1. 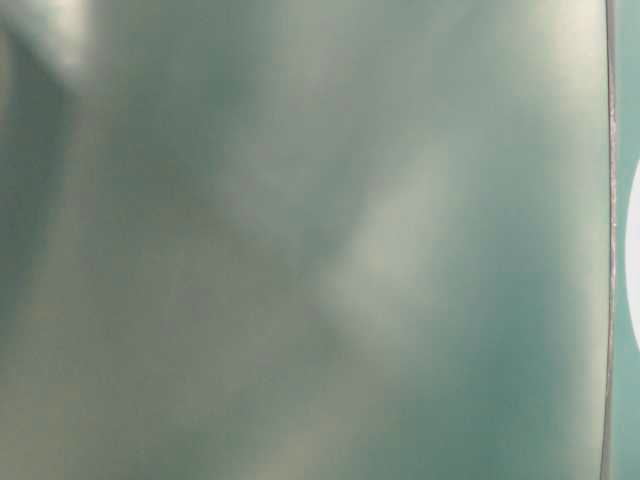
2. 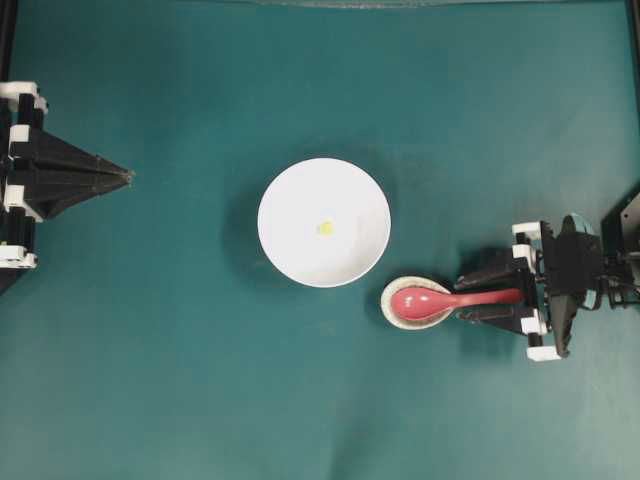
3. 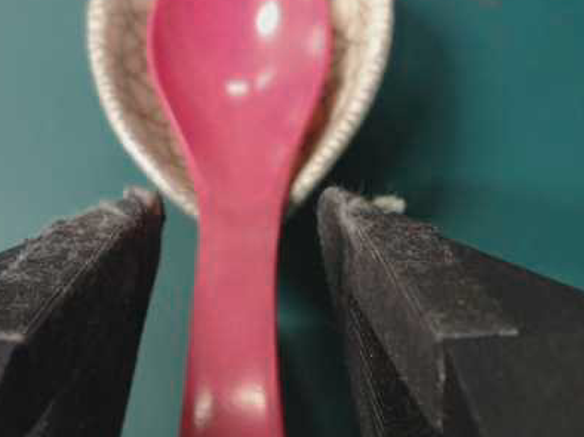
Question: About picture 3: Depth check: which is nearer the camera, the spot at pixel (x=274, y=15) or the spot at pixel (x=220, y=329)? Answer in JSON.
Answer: {"value": "spot at pixel (x=220, y=329)"}

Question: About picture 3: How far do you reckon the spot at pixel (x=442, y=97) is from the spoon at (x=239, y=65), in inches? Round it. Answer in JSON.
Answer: {"value_in": 2}

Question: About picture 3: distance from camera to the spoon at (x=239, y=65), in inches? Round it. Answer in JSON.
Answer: {"value_in": 8}

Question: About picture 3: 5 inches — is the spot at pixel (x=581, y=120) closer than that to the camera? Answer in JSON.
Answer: {"value": false}

